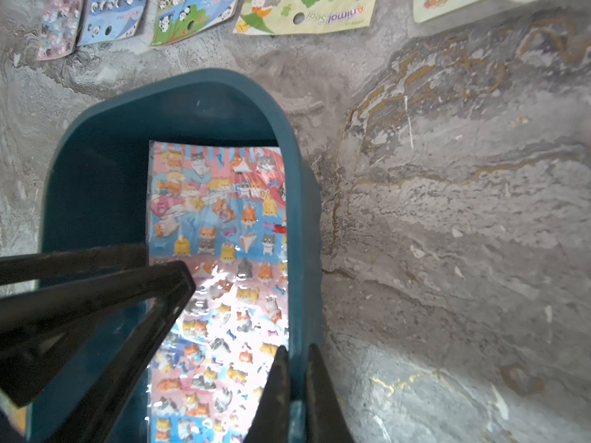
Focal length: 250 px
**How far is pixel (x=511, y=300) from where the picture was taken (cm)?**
Approx. 10.9 cm

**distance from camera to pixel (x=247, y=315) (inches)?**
Approx. 5.6 in

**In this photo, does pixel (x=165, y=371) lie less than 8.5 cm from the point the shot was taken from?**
No

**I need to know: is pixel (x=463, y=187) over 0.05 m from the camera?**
Yes

